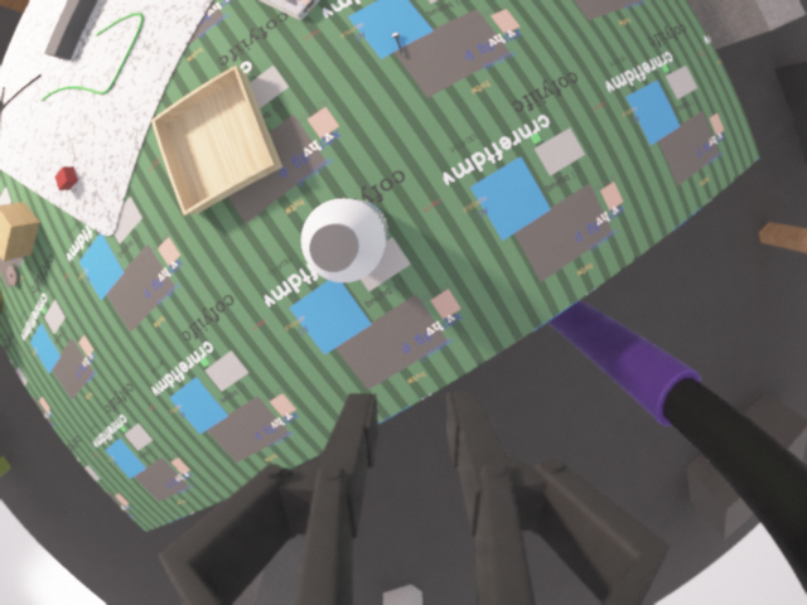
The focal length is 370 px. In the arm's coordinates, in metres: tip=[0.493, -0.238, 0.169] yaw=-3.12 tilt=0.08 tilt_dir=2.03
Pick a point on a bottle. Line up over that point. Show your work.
Bottle: at (342, 242)
Going straight down, the gripper lands at: (401, 279)
Offset right in the picture: about -0.037 m
Offset up in the picture: about 0.054 m
Picture right, in the arm's axes = (cos(yaw), sin(yaw)) = (cos(-3.12), sin(-3.12)) = (-1.000, -0.022)
Picture up, in the arm's axes = (-sin(yaw), cos(yaw)) = (0.022, -1.000)
Move = offset right * picture right + offset up * picture up = -0.037 * (-1.000, -0.022) + 0.054 * (0.022, -1.000) = (0.038, -0.053) m
New position = tip + move = (0.493, -0.238) + (0.038, -0.053) = (0.531, -0.291) m
Distance to move = sqrt(0.038^2 + (-0.053)^2) = 0.065 m
Lined up already (within 0.02 m)? 0.065 >= 0.02, so no
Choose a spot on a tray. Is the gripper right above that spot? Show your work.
Tray: at (214, 141)
Going straight down, the gripper lands at: (401, 279)
Offset right in the picture: about -0.191 m
Offset up in the picture: about 0.157 m
Picture right, in the arm's axes = (cos(yaw), sin(yaw)) = (cos(-3.12), sin(-3.12)) = (-1.000, -0.022)
Picture up, in the arm's axes = (-sin(yaw), cos(yaw)) = (0.022, -1.000)
Move = offset right * picture right + offset up * picture up = -0.191 * (-1.000, -0.022) + 0.157 * (0.022, -1.000) = (0.194, -0.153) m
New position = tip + move = (0.493, -0.238) + (0.194, -0.153) = (0.687, -0.391) m
Distance to move = sqrt(0.194^2 + (-0.153)^2) = 0.247 m
Lined up (within 0.02 m)? 0.247 >= 0.02, so no
